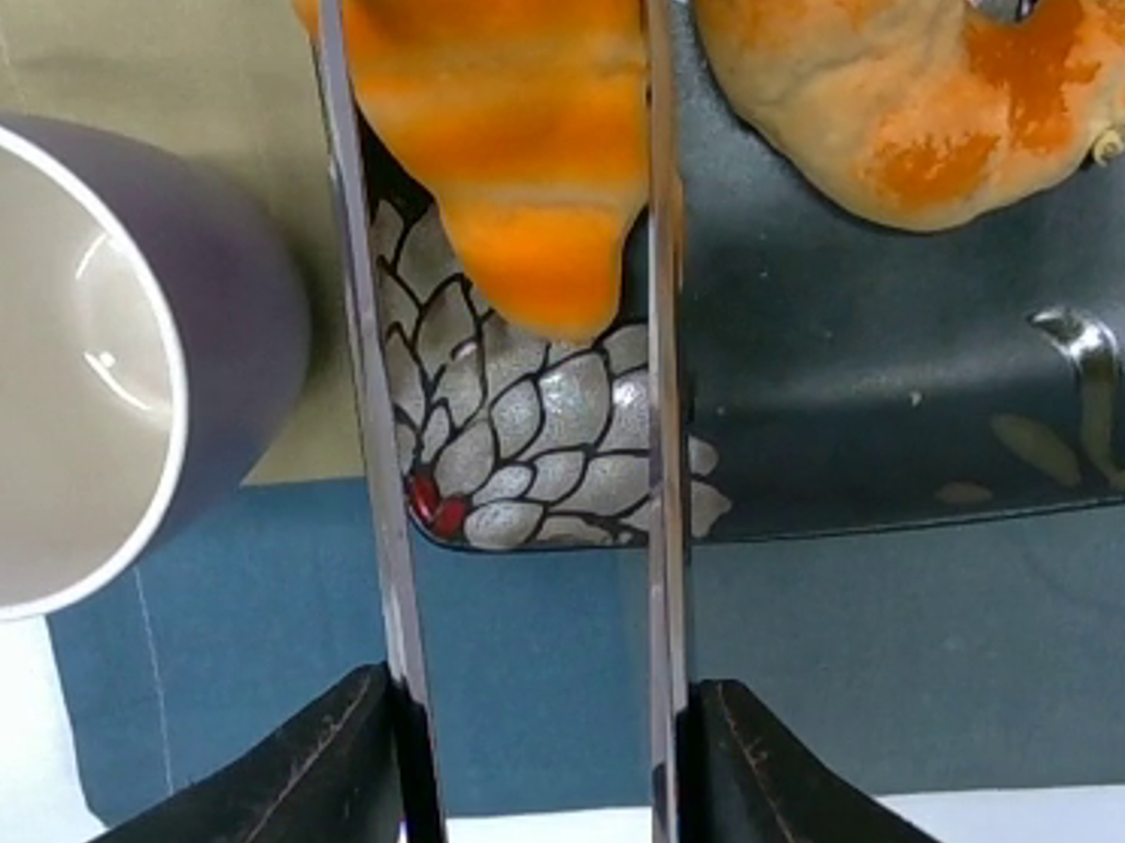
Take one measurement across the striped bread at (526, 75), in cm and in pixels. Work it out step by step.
True size: about 5.0 cm
Edge pixels: (354, 80), (642, 72)
Size in the image = sqrt((642 - 354)^2 + (80 - 72)^2) = 288 px
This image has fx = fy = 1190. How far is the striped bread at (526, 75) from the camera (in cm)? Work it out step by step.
Distance from the camera = focal length * true size / size in the image = 1190 * 5.0 / 288 = 20.7 cm
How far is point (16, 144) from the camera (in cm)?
16.9
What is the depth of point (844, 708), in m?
0.296
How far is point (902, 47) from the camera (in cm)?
21.0
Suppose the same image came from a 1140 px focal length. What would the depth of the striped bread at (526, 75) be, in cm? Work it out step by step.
Distance from the camera = focal length * true size / size in the image = 1140 * 5.0 / 288 = 19.8 cm
